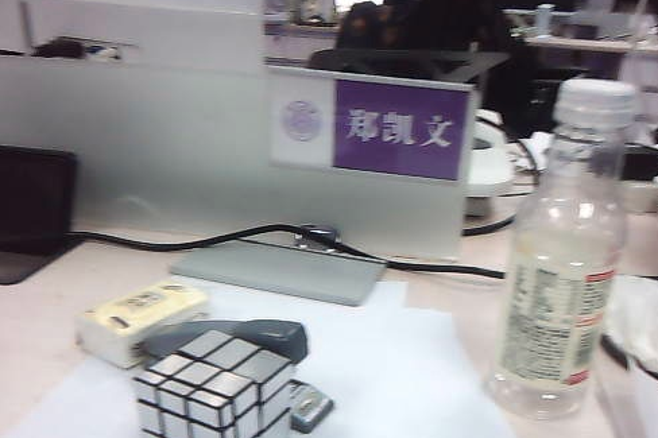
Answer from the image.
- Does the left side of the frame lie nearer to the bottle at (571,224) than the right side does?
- No
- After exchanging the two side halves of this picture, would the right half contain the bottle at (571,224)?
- No
